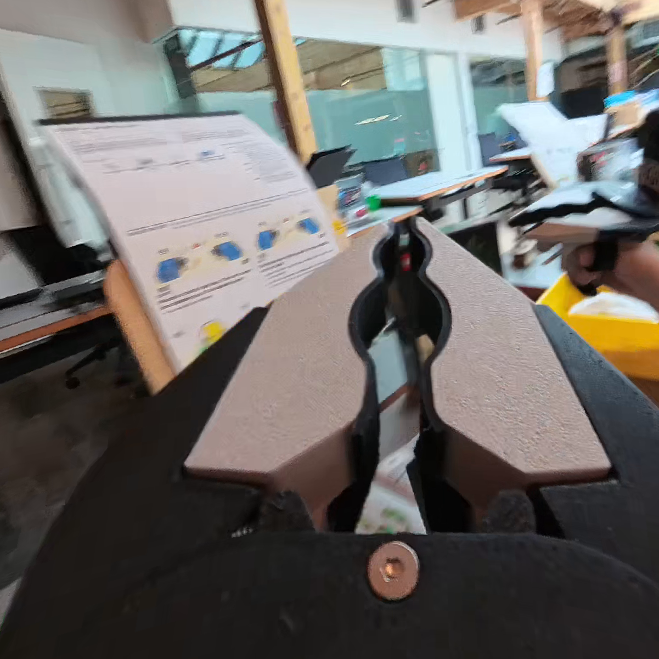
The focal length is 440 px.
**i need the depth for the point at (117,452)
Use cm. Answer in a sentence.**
From where the picture was taken, the point at (117,452) is about 7.8 centimetres away.

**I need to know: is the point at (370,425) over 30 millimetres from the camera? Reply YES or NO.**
YES

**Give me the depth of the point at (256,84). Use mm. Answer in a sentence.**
The distance from the camera to the point at (256,84) is 4511 millimetres.

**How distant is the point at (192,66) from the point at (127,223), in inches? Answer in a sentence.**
The straight-line distance between the point at (127,223) and the point at (192,66) is 177.0 inches.

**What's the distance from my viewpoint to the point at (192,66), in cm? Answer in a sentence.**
The point at (192,66) sits 418.5 centimetres from the camera.

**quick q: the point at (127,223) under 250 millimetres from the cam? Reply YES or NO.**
NO

